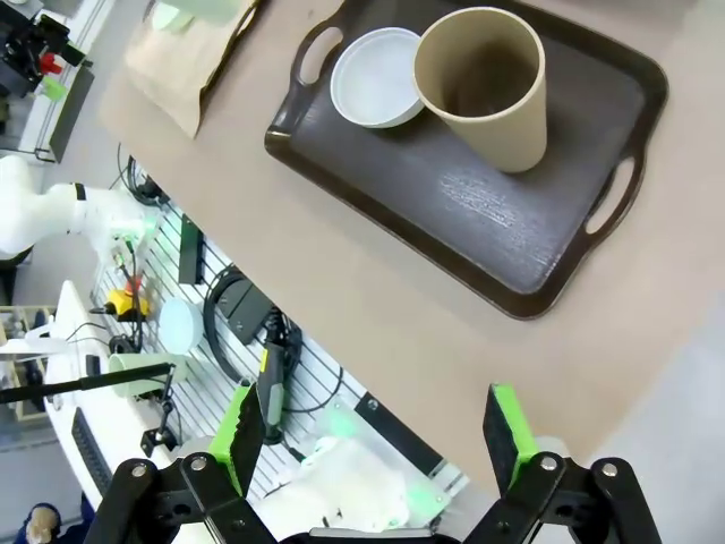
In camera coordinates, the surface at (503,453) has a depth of 4.3 inches.
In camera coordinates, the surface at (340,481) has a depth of 19.6 inches.
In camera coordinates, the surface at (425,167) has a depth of 16.2 inches.
